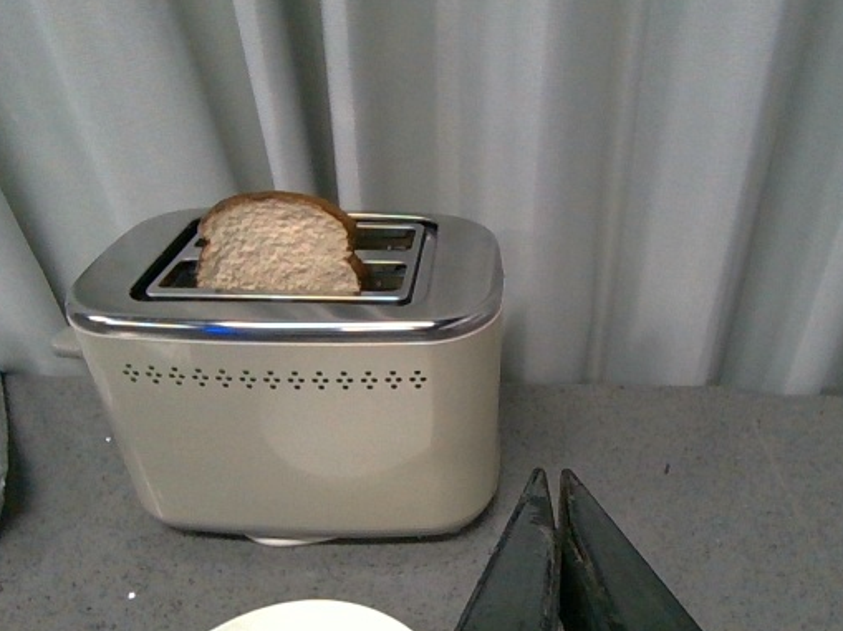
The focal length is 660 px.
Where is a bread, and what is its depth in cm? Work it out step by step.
Pixel: (275, 240)
Opposite edges: (202, 239), (352, 245)
Size in the image = √((352 − 202)² + (245 − 239)²) = 150 px
Actual size ≈ 9.0 cm
Distance from the camera = focal length × actual size / size in the image = 660 × 9.0 / 150 = 39.6 cm
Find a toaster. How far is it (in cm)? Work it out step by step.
Pixel: (275, 418)
Opposite edges: (92, 374), (499, 381)
Size in the image = √((499 − 92)² + (381 − 374)²) = 407 px
Actual size ≈ 23.4 cm
Distance from the camera = focal length × actual size / size in the image = 660 × 23.4 / 407 = 37.9 cm
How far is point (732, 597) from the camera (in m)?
0.419
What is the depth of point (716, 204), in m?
0.516
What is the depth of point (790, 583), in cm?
42.8
